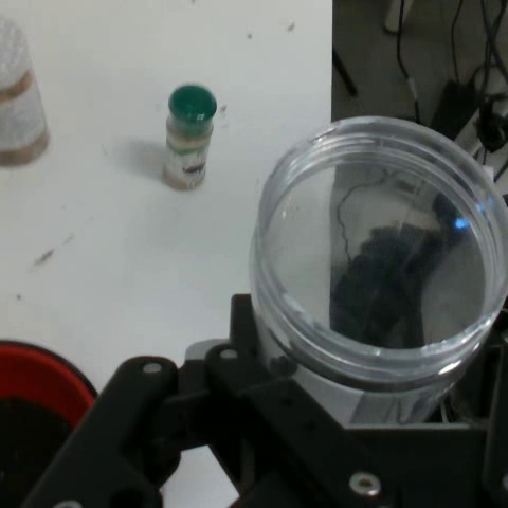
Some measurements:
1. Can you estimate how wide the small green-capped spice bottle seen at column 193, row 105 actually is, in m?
0.034m.
